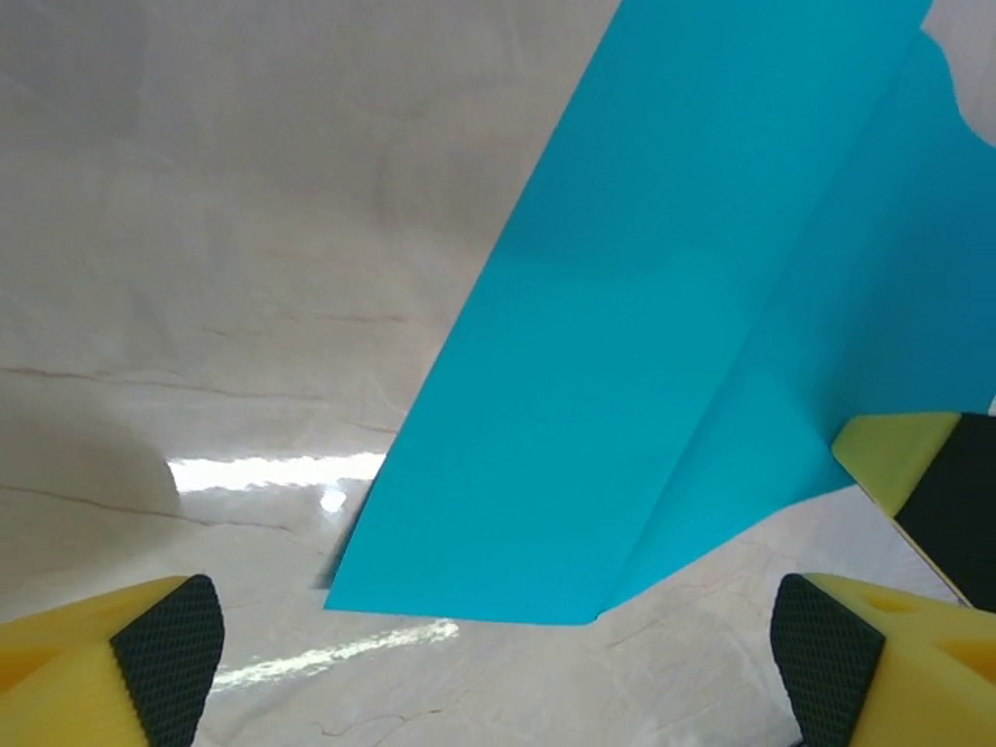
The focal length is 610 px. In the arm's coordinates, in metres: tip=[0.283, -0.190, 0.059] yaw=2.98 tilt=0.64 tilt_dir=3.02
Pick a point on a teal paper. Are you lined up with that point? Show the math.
Teal paper: pixel (741, 260)
Spot straight below the gripper: (371, 483)
Offset right in the image ≈ 0.108 m
Offset up in the image ≈ 0.030 m
Image right, in the arm's axes = (cos(yaw), sin(yaw)) = (cos(2.98), sin(2.98)) = (-0.987, 0.161)
Image up, in the arm's axes = (-sin(yaw), cos(yaw)) = (-0.161, -0.987)
Move = offset right * image right + offset up * image up = 0.108 * (-0.987, 0.161) + 0.030 * (-0.161, -0.987) = (-0.111, -0.012) m
Target = tip + move = (0.283, -0.190) + (-0.111, -0.012) = (0.172, -0.202) m
Length of the move = sqrt((-0.111)^2 + (-0.012)^2) = 0.112 m
Lined up (within 0.02 m)? 0.112 >= 0.02, so no
